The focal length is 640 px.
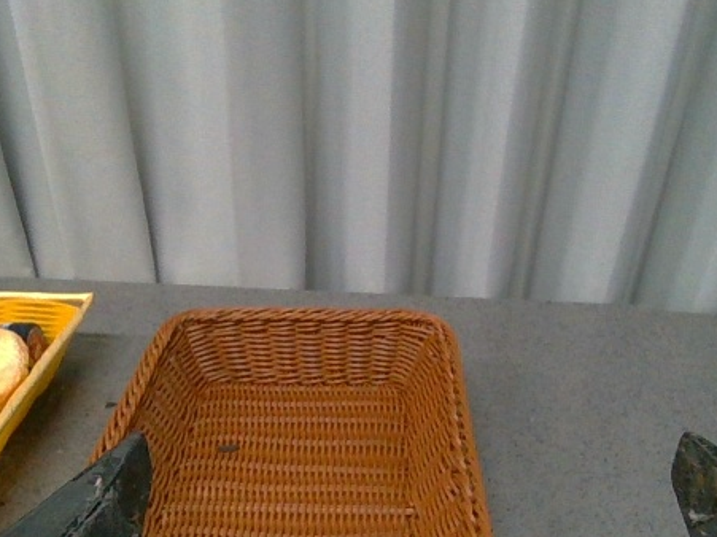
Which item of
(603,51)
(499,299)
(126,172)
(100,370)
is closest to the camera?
(100,370)

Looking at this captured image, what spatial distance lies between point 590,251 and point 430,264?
0.175 m

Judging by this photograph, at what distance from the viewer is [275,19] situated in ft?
1.896

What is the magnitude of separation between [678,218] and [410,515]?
472 millimetres

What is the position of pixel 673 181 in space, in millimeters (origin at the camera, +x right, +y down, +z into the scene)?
(333, -91, 679)

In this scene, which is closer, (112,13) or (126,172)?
(112,13)

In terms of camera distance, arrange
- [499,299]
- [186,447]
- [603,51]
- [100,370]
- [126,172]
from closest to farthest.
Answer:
[186,447]
[100,370]
[603,51]
[126,172]
[499,299]

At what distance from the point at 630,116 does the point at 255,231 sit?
1.275 feet

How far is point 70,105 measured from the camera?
0.599m

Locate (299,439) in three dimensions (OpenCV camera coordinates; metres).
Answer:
(-0.045, 0.130, 0.472)

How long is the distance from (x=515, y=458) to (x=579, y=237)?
0.298 m

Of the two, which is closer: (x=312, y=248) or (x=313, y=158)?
(x=313, y=158)

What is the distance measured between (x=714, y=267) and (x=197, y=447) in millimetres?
557

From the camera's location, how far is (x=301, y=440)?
0.471 m

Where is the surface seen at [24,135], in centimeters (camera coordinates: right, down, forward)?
(-34.3, -13.6, 64.9)

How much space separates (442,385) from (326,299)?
0.858ft

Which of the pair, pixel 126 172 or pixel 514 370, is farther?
pixel 126 172

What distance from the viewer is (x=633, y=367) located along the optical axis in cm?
59.1

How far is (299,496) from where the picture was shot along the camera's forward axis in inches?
16.62

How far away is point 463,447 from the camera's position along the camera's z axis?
0.395 m

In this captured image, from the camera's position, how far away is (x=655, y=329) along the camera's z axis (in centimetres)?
65.6

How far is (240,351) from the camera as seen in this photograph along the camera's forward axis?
1.750 feet

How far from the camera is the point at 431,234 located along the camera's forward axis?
71.7 centimetres
